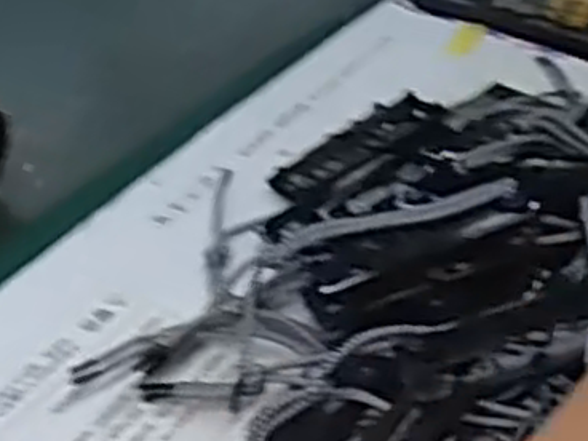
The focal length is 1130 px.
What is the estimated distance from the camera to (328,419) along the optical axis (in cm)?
43.4

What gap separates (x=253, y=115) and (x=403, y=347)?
0.196 metres

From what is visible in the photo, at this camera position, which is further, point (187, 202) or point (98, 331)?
point (187, 202)

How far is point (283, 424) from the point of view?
43.5 cm

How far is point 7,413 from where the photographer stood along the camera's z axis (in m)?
0.444

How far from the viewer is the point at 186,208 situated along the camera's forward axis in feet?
1.765

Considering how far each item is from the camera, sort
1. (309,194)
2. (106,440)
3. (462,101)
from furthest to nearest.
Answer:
1. (462,101)
2. (309,194)
3. (106,440)

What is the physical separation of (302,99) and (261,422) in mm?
226

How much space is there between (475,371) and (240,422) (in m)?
0.090

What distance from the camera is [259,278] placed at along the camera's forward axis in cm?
47.6

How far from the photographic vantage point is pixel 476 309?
45.5 centimetres

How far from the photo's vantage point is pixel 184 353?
0.474 meters

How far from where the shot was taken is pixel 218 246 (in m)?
0.511

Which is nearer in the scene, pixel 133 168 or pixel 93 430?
pixel 93 430

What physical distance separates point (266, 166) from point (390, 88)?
0.096 m

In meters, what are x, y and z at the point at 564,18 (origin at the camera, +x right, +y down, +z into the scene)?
(0.159, -0.120, 0.678)

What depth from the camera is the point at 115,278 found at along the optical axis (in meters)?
0.497

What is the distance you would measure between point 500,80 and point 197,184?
19.0 cm

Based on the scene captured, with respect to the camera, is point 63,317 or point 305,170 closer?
point 63,317

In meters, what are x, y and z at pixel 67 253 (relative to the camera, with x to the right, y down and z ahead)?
(-0.101, 0.015, 0.502)

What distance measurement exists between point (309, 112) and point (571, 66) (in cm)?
15.3

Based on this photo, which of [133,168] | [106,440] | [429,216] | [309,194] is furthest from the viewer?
[133,168]

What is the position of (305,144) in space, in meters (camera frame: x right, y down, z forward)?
(0.006, -0.039, 0.578)
